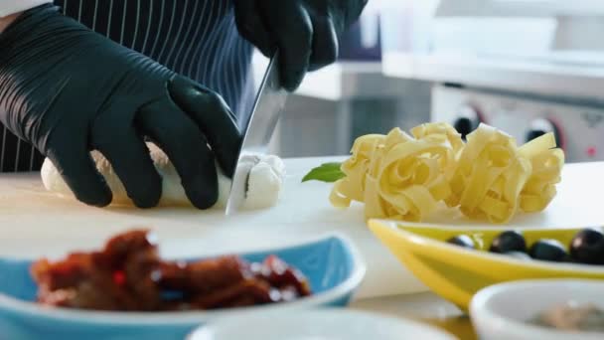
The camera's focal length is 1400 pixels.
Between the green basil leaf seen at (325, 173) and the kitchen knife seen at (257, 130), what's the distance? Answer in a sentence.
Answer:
The straight-line distance between the green basil leaf seen at (325, 173) and the kitchen knife seen at (257, 130) is 5.0 centimetres.
